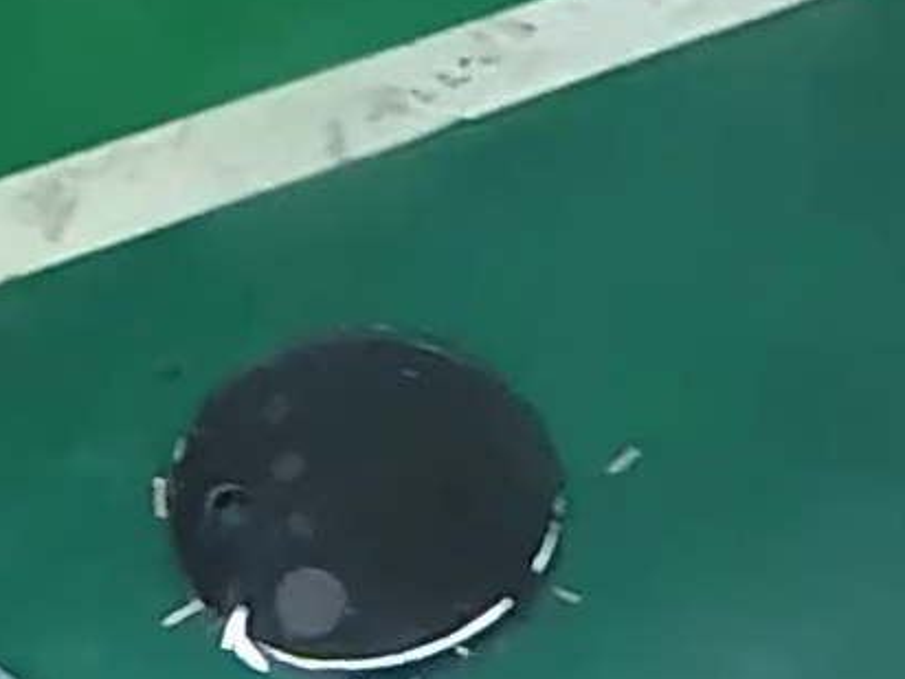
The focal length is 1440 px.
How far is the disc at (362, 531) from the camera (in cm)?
39.4
